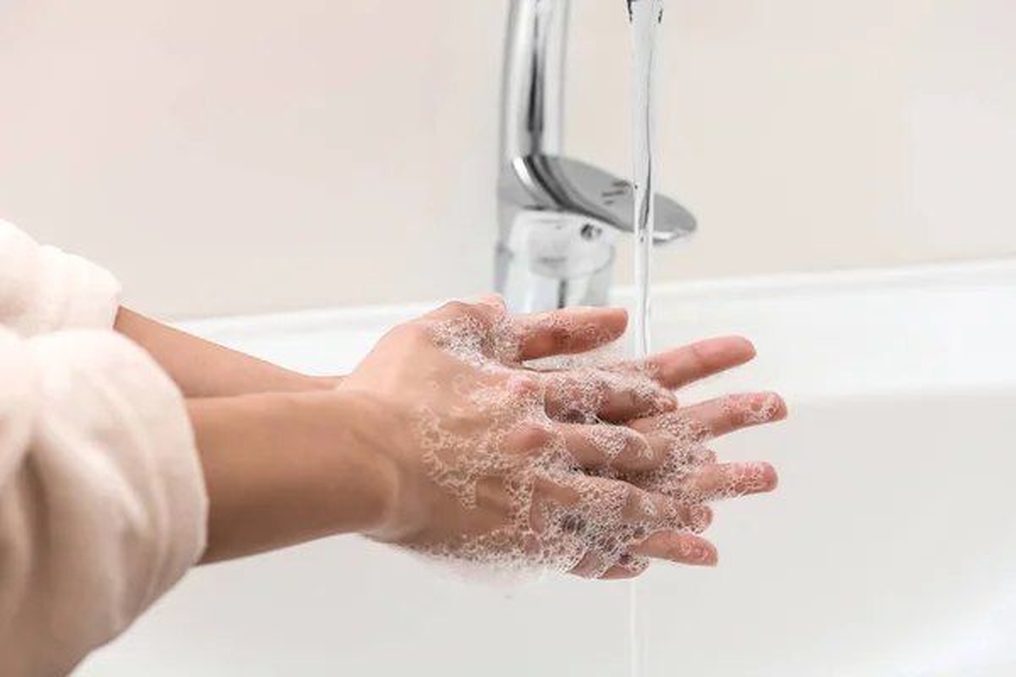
(1) The faucet base at column 546, row 286 is how far from the camera? Report lengths in centimeters. Just the number.
Solution: 77.1
